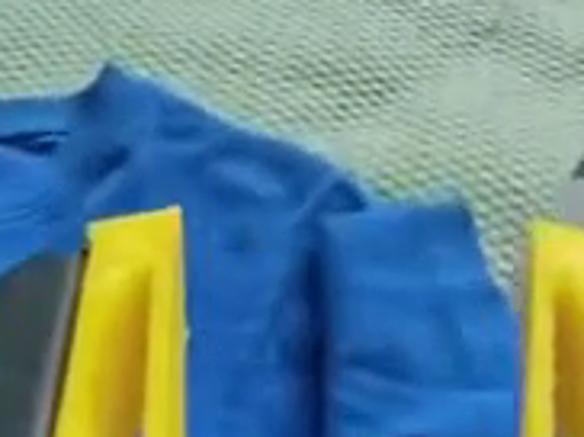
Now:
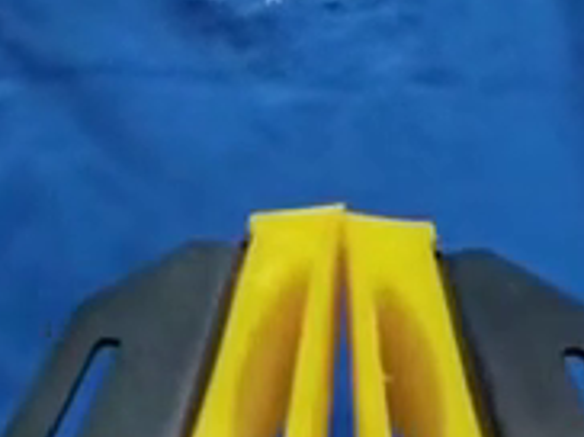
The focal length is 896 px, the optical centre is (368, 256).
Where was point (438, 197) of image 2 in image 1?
out of view
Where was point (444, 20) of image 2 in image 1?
out of view
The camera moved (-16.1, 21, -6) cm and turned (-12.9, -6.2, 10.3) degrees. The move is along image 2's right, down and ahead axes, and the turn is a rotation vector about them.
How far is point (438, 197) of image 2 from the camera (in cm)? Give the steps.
In image 1: out of view, so can't triangulate
Depth by eye ≈ 25.5 cm
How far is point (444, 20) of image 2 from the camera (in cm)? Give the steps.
In image 1: out of view, so can't triangulate
Depth by eye ≈ 27.8 cm
